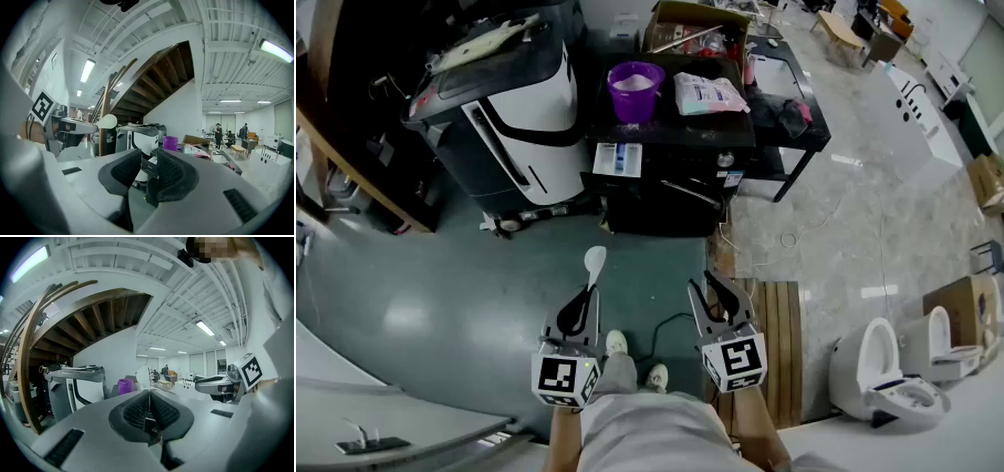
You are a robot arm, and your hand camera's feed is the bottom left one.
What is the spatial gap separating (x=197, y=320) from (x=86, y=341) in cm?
317.2

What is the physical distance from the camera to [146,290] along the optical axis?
90.2 centimetres

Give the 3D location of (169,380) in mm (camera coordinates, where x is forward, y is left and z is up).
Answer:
(4630, -1503, -1724)

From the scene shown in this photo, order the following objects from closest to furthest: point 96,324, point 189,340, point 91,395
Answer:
point 91,395 → point 96,324 → point 189,340

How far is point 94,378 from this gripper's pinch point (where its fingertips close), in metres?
0.82

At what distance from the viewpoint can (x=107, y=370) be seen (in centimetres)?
173.9

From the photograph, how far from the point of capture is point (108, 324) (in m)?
1.45

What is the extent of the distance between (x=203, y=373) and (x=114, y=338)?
613.9 centimetres

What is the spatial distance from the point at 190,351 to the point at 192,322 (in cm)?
397.3

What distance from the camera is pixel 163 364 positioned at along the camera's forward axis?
615.4 centimetres

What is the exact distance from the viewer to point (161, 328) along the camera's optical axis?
251.6 centimetres

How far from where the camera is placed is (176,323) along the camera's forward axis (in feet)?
7.06

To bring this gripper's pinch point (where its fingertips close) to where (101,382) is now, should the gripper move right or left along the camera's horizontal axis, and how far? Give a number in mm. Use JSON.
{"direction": "left", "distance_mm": 600}

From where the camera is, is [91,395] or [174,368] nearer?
[91,395]

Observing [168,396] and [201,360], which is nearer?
[168,396]

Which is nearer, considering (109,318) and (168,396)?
(168,396)

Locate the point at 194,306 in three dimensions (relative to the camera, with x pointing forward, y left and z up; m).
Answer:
(1.094, -0.967, 1.002)

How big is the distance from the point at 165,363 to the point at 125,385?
5801 mm

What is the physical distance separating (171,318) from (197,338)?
206.9 centimetres

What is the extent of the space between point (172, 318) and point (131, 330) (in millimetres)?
1353

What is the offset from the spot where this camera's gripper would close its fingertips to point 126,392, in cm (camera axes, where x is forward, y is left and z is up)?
(53.6, 22.6, -32.4)

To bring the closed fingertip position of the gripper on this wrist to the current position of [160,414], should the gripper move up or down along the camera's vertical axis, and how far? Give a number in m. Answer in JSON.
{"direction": "down", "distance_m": 0.022}

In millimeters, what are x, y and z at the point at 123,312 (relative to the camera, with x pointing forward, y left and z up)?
(1263, 510, 907)

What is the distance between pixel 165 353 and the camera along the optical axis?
576.2 cm

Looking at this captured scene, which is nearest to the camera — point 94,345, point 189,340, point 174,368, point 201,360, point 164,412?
point 164,412

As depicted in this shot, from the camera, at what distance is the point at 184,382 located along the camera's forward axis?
2989 millimetres

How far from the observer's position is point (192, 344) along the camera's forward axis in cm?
376.6
